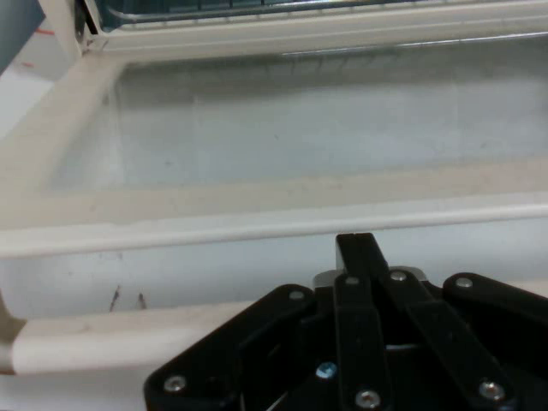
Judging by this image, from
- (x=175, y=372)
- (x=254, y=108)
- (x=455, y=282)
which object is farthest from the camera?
(x=254, y=108)

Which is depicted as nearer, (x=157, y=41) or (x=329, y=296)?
(x=329, y=296)

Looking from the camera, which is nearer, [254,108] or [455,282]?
[455,282]

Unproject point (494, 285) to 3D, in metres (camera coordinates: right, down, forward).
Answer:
(0.060, 0.022, 0.142)

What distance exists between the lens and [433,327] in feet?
0.374

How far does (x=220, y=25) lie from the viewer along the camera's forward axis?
388mm

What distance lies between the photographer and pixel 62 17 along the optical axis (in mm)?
361

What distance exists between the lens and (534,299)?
0.135 meters

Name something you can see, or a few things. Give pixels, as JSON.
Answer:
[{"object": "pale handle bar", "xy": [94, 337]}]

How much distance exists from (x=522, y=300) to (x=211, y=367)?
0.268ft

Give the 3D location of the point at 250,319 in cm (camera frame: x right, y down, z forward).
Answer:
(-0.6, 2.9, 12.9)

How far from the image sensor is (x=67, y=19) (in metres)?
0.363

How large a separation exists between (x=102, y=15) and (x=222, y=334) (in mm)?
331

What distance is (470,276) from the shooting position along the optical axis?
0.481ft

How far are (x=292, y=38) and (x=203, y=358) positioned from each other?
0.316 metres

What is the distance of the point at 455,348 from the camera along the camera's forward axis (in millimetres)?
106

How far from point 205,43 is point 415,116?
162 mm

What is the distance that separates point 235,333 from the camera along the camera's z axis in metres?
0.124
